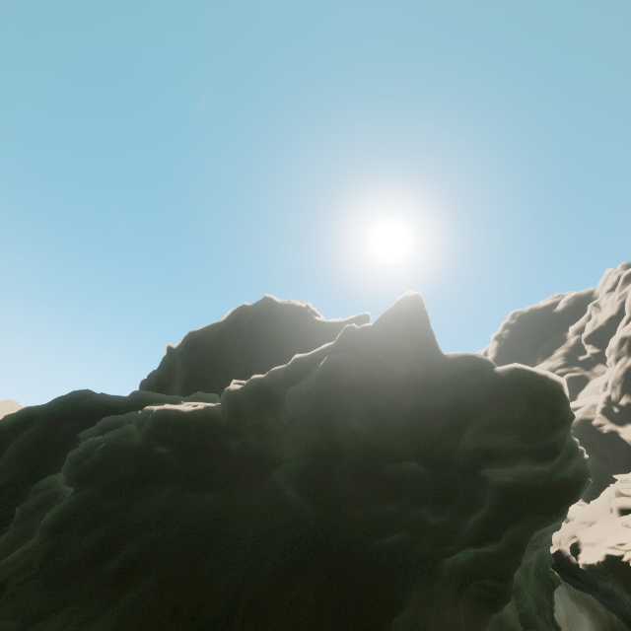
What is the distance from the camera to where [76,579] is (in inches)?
399

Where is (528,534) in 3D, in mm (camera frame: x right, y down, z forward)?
(7331, 7534, 10836)

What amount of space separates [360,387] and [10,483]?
88.6 ft

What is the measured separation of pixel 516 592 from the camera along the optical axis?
575 inches

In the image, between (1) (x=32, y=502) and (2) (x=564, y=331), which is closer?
(1) (x=32, y=502)

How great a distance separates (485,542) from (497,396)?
5045mm

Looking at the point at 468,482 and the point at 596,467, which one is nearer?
the point at 468,482

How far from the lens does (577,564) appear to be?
81.5 feet

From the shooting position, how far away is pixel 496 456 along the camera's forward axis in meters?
9.60

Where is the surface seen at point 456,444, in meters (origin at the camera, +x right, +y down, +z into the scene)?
(4.25, 3.86, 9.48)

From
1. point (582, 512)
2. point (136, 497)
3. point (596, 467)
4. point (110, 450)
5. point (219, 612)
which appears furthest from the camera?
point (596, 467)

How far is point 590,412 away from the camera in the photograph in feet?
150

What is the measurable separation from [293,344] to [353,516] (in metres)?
37.9

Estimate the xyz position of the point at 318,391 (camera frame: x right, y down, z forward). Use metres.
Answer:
(0.13, 2.80, 11.56)

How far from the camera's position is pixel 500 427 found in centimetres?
922

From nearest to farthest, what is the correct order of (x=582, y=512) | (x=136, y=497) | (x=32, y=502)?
(x=136, y=497) < (x=32, y=502) < (x=582, y=512)

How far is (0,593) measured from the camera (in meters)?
10.5

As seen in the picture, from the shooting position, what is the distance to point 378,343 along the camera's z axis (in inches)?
481

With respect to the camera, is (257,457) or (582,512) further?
(582,512)

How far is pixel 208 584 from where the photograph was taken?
9750 mm

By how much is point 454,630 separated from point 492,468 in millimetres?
5636

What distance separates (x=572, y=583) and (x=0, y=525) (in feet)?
151

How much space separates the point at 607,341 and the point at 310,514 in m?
72.5
